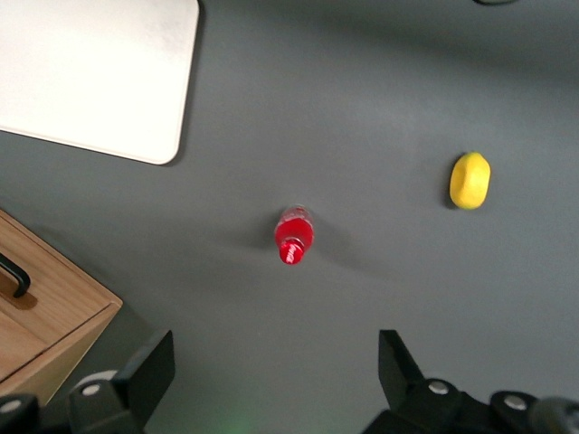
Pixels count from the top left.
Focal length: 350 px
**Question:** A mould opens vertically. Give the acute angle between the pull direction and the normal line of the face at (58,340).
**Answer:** 88°

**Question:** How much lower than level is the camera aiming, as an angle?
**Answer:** 79°

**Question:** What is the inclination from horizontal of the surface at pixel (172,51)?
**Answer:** 0°

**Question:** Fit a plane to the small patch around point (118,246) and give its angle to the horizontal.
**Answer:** 0°

